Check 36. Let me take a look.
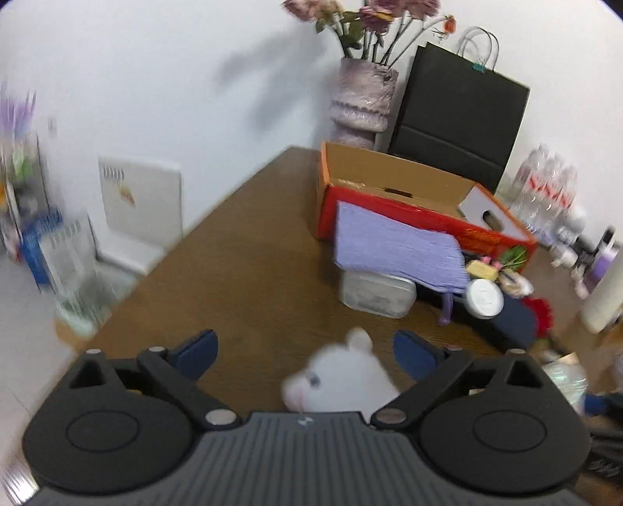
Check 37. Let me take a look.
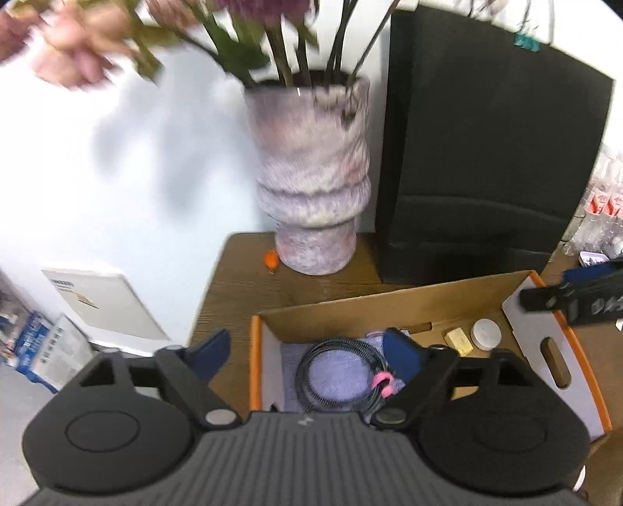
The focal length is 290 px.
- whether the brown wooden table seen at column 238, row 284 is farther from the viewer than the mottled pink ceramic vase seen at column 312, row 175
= Yes
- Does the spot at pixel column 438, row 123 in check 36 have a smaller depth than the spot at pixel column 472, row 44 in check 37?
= No
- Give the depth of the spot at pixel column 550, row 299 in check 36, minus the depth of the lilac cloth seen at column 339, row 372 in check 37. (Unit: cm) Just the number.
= 7.5
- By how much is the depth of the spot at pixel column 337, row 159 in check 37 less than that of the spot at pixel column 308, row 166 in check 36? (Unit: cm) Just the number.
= 31.5
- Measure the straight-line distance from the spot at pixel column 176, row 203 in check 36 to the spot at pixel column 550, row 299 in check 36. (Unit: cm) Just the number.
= 104.4
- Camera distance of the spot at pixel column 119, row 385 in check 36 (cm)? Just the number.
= 6.5
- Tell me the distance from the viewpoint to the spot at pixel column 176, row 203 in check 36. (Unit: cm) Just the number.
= 90.5
